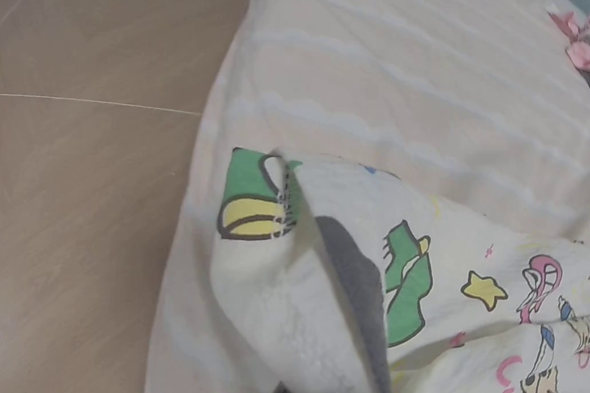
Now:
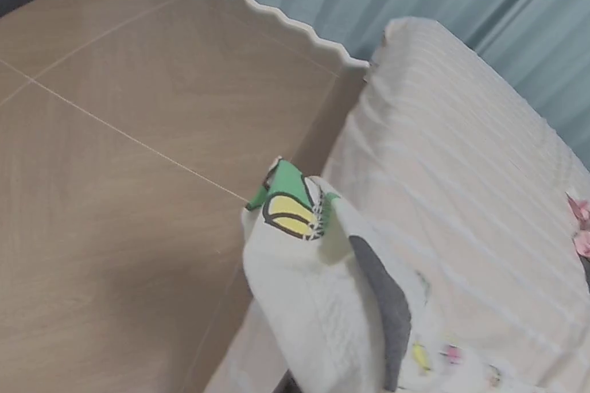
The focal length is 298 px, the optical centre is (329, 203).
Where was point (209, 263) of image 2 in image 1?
[165, 188]
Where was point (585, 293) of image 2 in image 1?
out of view
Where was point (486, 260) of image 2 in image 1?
[452, 61]
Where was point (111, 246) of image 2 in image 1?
[63, 209]
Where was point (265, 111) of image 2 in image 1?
[188, 19]
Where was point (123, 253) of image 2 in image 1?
[76, 211]
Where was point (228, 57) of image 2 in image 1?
out of view
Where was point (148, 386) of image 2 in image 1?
[141, 335]
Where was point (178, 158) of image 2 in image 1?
[106, 96]
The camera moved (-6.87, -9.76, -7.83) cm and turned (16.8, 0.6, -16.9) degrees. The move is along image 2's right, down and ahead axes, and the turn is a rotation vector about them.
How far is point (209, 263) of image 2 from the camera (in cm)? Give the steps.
Same point in image 1: (165, 188)
Lens distortion: too large to triangulate
Estimated depth ≈ 62.4 cm
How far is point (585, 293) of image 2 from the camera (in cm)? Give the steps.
Same point in image 1: out of view, so can't triangulate
Estimated depth ≈ 49.3 cm
